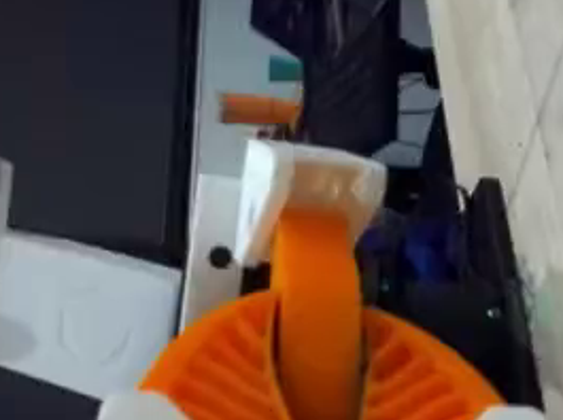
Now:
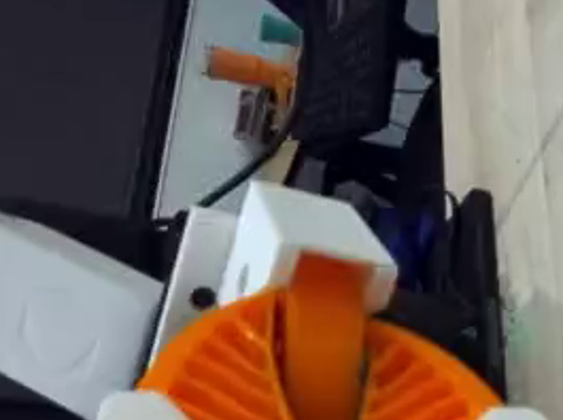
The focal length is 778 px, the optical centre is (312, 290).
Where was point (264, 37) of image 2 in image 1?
[273, 78]
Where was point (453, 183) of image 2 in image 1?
[463, 177]
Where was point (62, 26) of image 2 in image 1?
[79, 92]
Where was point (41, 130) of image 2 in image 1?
[70, 194]
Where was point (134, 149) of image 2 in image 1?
[161, 201]
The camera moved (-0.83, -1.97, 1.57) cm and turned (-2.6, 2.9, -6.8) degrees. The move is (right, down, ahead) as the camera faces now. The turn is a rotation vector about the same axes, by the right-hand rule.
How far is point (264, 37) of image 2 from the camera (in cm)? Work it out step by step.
Same point in image 1: (273, 78)
Lens distortion: small
With the camera's turn undone = (273, 78) rotated by (2.6, -2.9, 6.8) degrees = (261, 33)
Shift in y = 33 - 37 = -4 px, too small to triangulate
Depth by eye ≈ 239.6 cm
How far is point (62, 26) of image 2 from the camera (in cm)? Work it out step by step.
Same point in image 1: (79, 92)
Lens distortion: small
With the camera's turn undone = (79, 92) rotated by (2.6, -2.9, 6.8) degrees = (60, 21)
Shift in y = 21 - 26 = -5 px, too small to triangulate
Depth by eye ≈ 253.7 cm
